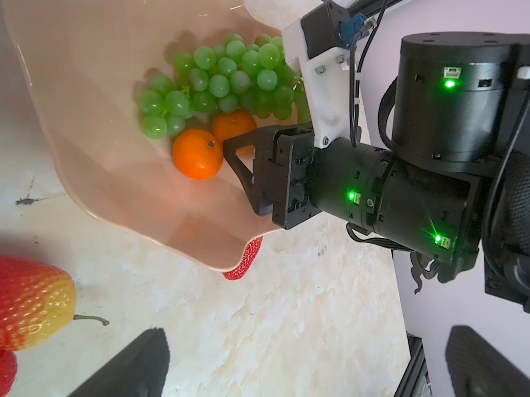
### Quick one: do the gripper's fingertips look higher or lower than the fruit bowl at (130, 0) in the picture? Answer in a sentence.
The gripper's fingertips are lower in the picture.

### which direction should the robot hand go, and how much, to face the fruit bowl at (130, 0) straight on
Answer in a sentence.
5.2 inches left and 3.9 inches up should do it.

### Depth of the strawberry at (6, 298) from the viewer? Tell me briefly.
5.8 inches, roughly.

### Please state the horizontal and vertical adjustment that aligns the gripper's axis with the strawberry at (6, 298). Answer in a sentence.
The alignment correction needed for the strawberry at (6, 298) in the gripper's frame is 5.8 inches left and 1.1 inches down.

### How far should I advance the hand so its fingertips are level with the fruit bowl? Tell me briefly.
7.7 inches along the approach axis.

